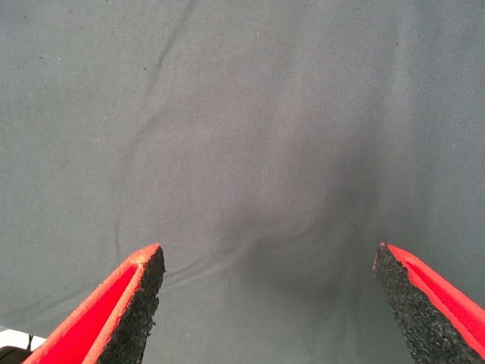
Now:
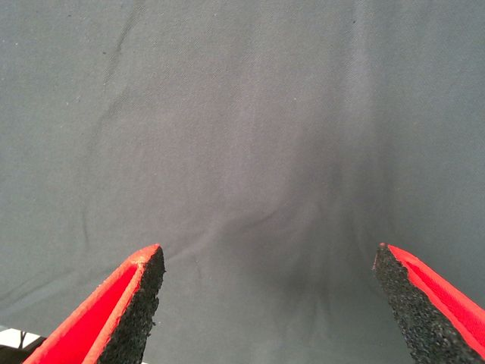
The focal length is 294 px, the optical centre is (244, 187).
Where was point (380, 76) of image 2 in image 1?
[420, 99]
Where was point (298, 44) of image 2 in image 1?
[340, 65]
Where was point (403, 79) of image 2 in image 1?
[444, 101]
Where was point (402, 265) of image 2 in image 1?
on the gripper
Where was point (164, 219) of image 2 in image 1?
[197, 234]
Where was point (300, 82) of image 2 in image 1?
[340, 102]
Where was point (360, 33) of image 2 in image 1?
[402, 56]
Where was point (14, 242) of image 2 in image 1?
[45, 252]
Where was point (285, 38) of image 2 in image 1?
[327, 58]
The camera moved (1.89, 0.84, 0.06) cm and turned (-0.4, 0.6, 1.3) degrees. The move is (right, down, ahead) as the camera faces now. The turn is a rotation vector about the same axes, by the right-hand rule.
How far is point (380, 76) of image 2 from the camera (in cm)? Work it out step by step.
Same point in image 1: (420, 99)
Lens distortion: small
With the camera's turn undone = (420, 99) rotated by (0.4, -0.6, -1.3) degrees = (414, 93)
Parallax in x = 414 - 380 = 34 px
Pixels from centre = 414 - 244 = 170 px
Depth = (focal length * move right - pixels from centre * move ahead) / parallax = (294 * 1.89 - 170 * 0.06) / 34 = (555.66 - 10.2) / 34 = 545.46 / 34 = 16.0 cm
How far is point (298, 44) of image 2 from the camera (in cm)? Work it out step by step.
Same point in image 1: (340, 65)
Lens distortion: small
With the camera's turn undone = (340, 65) rotated by (0.4, -0.6, -1.3) degrees = (334, 61)
Parallax in x = 334 - 298 = 36 px
Pixels from centre = 334 - 244 = 90 px
Depth = (focal length * move right - pixels from centre * move ahead) / parallax = (294 * 1.89 - 90 * 0.06) / 36 = (555.66 - 5.4) / 36 = 550.26 / 36 = 15.3 cm
